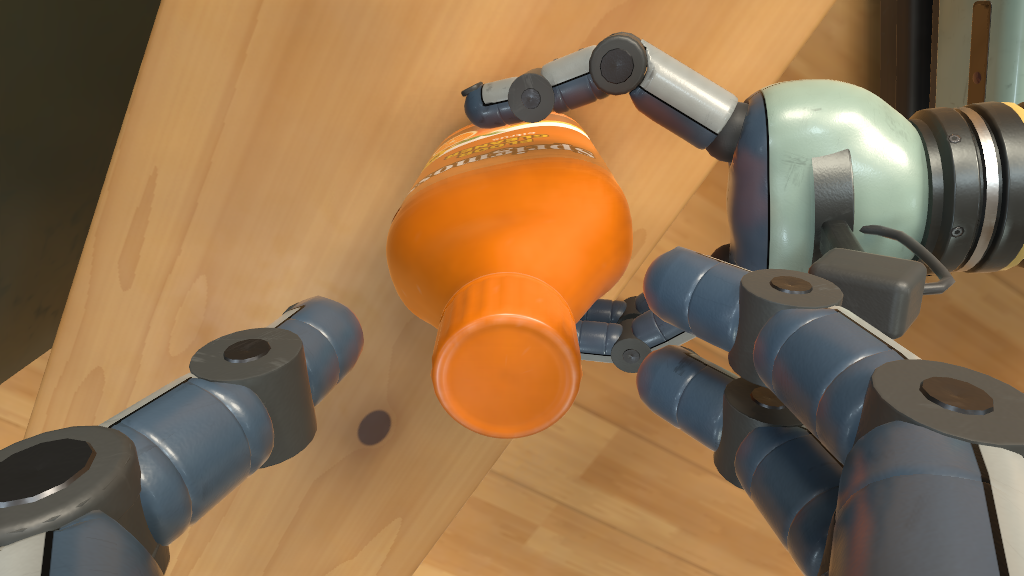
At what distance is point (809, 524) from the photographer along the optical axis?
8.8 centimetres

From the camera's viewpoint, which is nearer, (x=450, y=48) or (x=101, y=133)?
(x=450, y=48)

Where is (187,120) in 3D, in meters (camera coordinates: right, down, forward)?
(-0.203, -0.105, 0.371)

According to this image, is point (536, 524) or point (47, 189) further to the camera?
point (536, 524)

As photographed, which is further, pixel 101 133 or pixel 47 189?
pixel 101 133

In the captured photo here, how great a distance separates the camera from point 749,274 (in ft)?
0.347

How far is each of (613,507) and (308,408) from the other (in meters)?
1.084

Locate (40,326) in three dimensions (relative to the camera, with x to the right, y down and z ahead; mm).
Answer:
(-505, 41, 635)

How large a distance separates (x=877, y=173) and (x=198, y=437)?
0.681 ft

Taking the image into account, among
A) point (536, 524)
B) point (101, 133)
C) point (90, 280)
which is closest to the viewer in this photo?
point (90, 280)

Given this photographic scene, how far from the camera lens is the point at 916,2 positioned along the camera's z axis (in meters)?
0.648

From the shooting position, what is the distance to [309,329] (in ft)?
0.372

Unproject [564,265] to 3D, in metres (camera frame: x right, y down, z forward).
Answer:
(0.016, -0.007, 0.185)

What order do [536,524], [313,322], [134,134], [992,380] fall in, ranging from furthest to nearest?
[536,524], [134,134], [313,322], [992,380]

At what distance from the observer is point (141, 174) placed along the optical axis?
1.265 ft

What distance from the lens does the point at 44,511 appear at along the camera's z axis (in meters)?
0.068

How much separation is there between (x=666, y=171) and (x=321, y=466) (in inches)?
13.91

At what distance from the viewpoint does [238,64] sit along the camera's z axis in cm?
35.8

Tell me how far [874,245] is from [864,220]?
10 mm

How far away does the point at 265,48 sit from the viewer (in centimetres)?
35.4

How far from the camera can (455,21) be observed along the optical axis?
1.141ft

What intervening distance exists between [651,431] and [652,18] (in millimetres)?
805

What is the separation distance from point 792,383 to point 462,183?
0.159 meters
